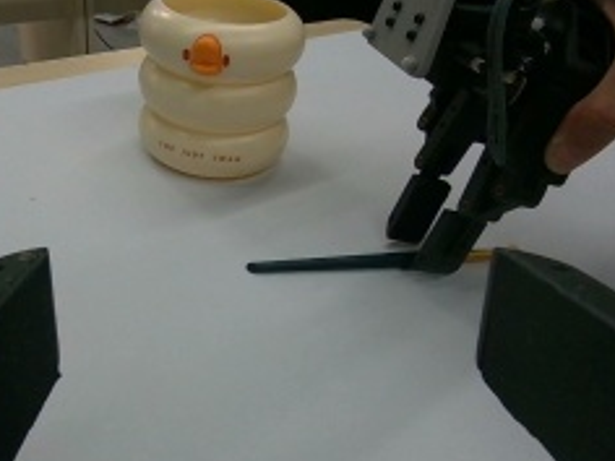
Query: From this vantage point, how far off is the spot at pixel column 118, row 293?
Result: 268 millimetres.
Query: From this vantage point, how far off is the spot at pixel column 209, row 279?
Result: 288 millimetres.
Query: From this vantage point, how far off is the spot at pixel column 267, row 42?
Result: 322 millimetres.
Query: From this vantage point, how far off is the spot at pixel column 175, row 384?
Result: 231 millimetres.
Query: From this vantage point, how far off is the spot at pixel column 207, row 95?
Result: 326 millimetres.
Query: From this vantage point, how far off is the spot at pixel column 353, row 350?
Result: 268 millimetres.
